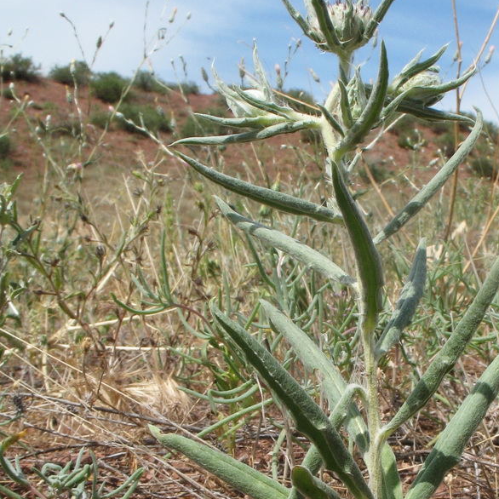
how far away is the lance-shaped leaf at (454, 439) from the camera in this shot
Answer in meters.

0.300m

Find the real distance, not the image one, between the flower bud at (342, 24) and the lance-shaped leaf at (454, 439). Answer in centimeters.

13.9cm

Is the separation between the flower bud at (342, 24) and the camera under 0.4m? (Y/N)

Y

